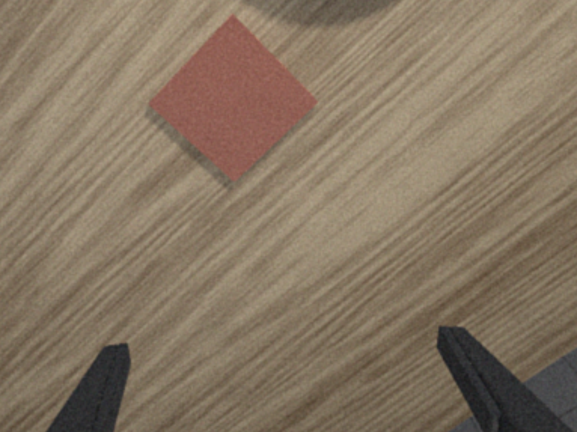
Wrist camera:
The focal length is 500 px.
How far is the tile @ (232, 100) from where the picture was taken? Measure in inches. Leave out the unit. Answer: 15.3
Camera-to-point at (529, 349) range? Measure in inches. Leave out the unit. Answer: 21.2
Please tell me whether the point at (412, 368) or the point at (214, 113) is farther from the camera. Answer: point at (412, 368)
